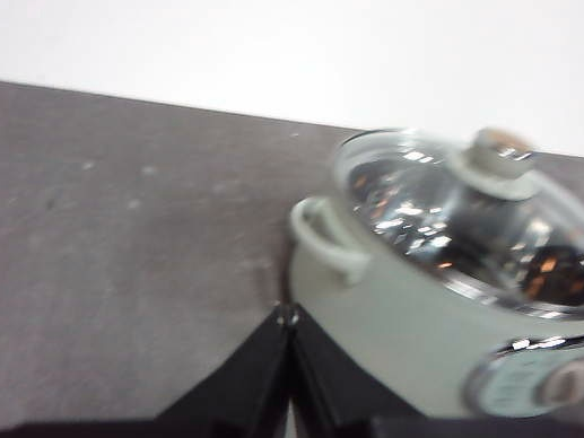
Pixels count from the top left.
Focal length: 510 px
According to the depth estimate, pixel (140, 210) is 21 inches from the camera.
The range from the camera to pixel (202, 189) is 23 inches.
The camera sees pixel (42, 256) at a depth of 17 inches.
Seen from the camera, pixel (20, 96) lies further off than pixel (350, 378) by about 22 inches.
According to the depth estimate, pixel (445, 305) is 13 inches from the camera.
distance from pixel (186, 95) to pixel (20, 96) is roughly 9 inches
